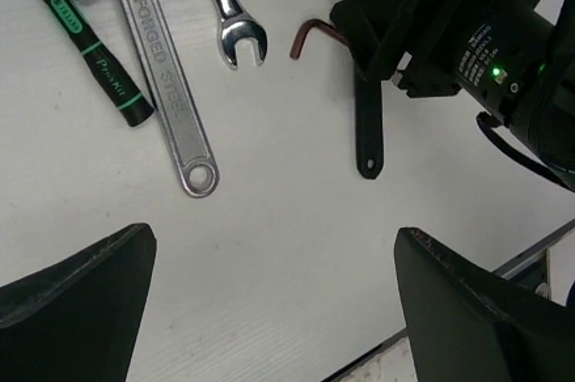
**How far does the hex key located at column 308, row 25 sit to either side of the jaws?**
1.5 cm to the right

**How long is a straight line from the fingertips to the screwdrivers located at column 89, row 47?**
about 18.3 cm

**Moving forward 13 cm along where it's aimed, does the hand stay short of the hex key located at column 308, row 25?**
yes

